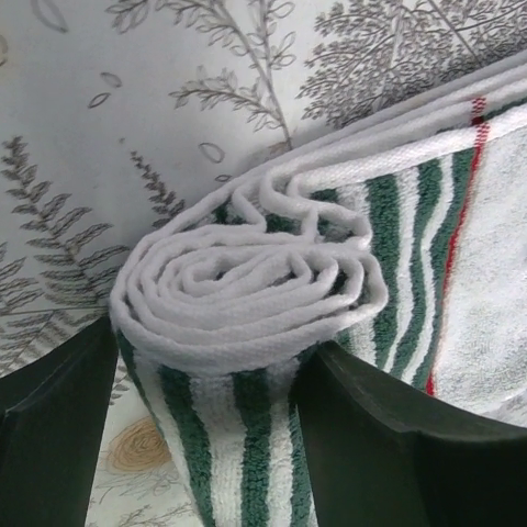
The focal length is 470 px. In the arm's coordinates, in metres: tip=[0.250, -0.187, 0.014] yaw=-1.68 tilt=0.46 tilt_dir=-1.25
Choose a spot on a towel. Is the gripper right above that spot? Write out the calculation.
Towel: pixel (275, 268)
Where the gripper would land: (202, 330)
Gap right in the picture ≈ 0.012 m
Gap up in the picture ≈ 0.036 m
Picture right, in the arm's axes = (cos(yaw), sin(yaw)) = (cos(-1.68), sin(-1.68)) = (-0.109, -0.994)
Picture up, in the arm's axes = (-sin(yaw), cos(yaw)) = (0.994, -0.109)
Move = gap right × picture right + gap up × picture up = 0.012 × (-0.109, -0.994) + 0.036 × (0.994, -0.109) = (0.034, -0.016) m
Goal = tip + move = (0.250, -0.187) + (0.034, -0.016) = (0.284, -0.203) m
Distance to move = √(0.034² + (-0.016)²) = 0.038 m
Lined up (within 0.02 m)? 0.038 ≥ 0.02, so no
